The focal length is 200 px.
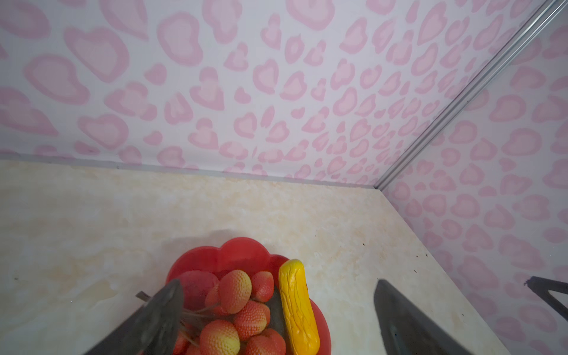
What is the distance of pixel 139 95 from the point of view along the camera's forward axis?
35.6 cm

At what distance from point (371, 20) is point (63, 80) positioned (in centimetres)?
55.3

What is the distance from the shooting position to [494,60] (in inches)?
22.39

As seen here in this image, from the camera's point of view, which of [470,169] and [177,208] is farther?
[470,169]

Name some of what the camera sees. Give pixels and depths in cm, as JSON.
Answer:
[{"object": "yellow oblong fruit", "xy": [298, 307], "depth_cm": 28.3}]

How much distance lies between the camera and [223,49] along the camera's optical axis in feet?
1.154

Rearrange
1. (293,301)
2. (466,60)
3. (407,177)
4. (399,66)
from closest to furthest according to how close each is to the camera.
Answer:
(293,301) < (399,66) < (466,60) < (407,177)

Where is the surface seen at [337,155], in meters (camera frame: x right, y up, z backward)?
(0.195, 0.066, -0.645)

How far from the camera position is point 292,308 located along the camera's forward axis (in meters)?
0.282

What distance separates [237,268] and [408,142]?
2.369ft

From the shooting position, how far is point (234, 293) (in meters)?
0.214

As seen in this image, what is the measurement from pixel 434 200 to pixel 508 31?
0.477 metres

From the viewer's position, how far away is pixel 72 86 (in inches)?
12.47

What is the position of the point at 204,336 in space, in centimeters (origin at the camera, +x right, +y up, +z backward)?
(-6.9, -14.3, -19.1)

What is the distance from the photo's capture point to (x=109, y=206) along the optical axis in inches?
13.33

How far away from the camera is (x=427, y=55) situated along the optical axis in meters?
0.499

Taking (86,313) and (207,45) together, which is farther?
(207,45)

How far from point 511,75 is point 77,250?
104.3 centimetres
